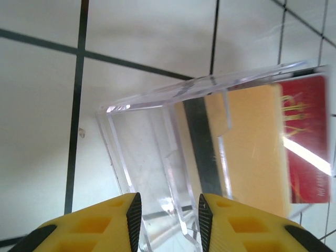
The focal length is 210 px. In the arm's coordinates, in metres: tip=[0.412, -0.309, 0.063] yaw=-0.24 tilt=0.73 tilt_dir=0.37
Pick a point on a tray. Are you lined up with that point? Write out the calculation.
Tray: pixel (141, 152)
Going straight down, the gripper lands at: (124, 176)
Error right in the picture ≈ 0.012 m
Error up in the picture ≈ 0.015 m
Picture right, in the arm's axes = (cos(yaw), sin(yaw)) = (cos(-0.24), sin(-0.24)) = (0.971, -0.238)
Picture up, in the arm's axes = (-sin(yaw), cos(yaw)) = (0.238, 0.971)
Move = error right × picture right + error up × picture up = 0.012 × (0.971, -0.238) + 0.015 × (0.238, 0.971) = (0.015, 0.012) m
Goal = tip + move = (0.412, -0.309) + (0.015, 0.012) = (0.427, -0.297) m
Distance to move = √(0.015² + 0.012²) = 0.019 m
Lined up (within 0.02 m)? 0.019 < 0.02, so yes
